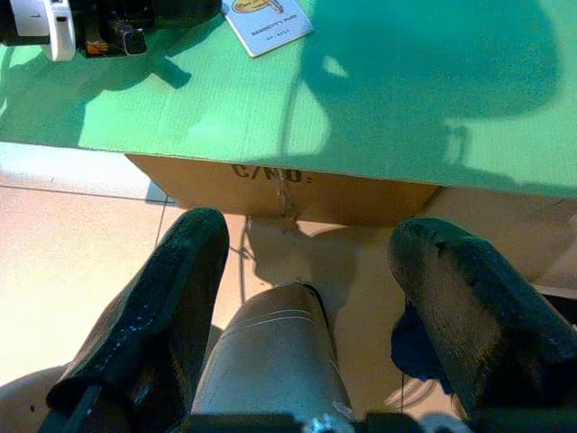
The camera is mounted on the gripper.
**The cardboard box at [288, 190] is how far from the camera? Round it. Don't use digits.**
twenty-four inches

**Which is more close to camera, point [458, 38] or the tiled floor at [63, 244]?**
point [458, 38]

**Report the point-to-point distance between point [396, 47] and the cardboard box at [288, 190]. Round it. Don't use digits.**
fifteen inches

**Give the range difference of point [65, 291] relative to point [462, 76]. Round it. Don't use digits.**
twenty inches

